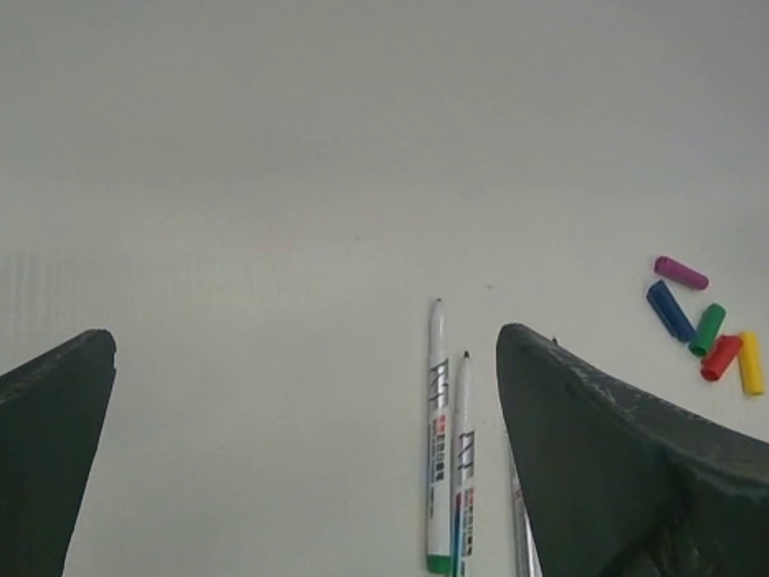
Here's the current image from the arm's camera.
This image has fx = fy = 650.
**Would a person carrying the silvery-white pen at [439, 473] over to the yellow cap at [751, 349] have to move it toward the right or the left side of the photo?**
right

**Vertical direction only, in the image: which way is the silvery-white pen at [439, 473] from the yellow cap at [751, 349], up or down?**
down

**Does 10 cm of forward motion undershoot the yellow cap at [751, 349], in terms of where the gripper's fingertips end up?**
yes

